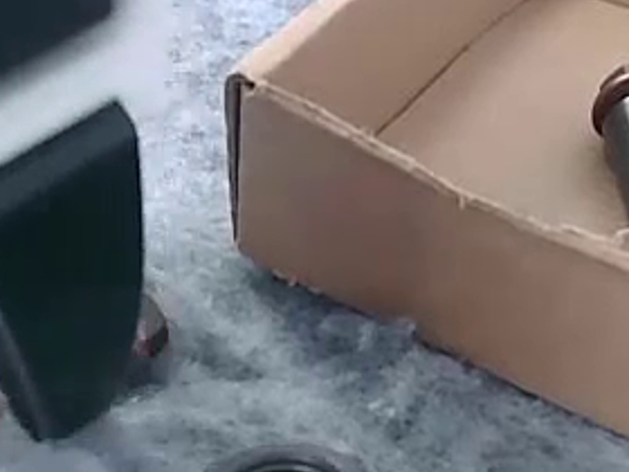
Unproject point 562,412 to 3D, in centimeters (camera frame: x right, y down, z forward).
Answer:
(4.6, 3.2, 18.3)

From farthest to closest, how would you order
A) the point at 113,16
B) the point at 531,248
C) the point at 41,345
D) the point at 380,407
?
the point at 380,407
the point at 531,248
the point at 41,345
the point at 113,16

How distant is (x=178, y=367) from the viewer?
0.609 feet

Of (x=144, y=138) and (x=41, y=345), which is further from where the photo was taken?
(x=144, y=138)

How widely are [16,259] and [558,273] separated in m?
0.09

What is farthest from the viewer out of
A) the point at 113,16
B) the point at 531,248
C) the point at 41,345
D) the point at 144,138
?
the point at 144,138

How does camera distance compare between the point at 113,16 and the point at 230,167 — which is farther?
the point at 230,167

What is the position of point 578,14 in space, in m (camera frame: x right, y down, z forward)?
(0.075, -0.063, 0.294)

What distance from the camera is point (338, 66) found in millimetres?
213

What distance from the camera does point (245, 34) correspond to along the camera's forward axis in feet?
0.93

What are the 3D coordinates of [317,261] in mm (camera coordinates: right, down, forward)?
(1, 5, 193)

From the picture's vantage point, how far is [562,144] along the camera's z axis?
247 millimetres

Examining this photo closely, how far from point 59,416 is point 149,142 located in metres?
0.11

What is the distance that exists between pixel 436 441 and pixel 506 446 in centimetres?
1.2

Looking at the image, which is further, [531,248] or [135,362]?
[135,362]

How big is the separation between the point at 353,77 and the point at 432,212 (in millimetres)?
61

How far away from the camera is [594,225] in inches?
8.81

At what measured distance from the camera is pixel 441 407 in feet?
0.60

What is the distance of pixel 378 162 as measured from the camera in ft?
0.56

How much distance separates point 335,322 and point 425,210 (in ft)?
0.12

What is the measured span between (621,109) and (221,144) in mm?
93

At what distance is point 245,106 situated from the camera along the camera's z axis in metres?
0.18

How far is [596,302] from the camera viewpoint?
0.16m
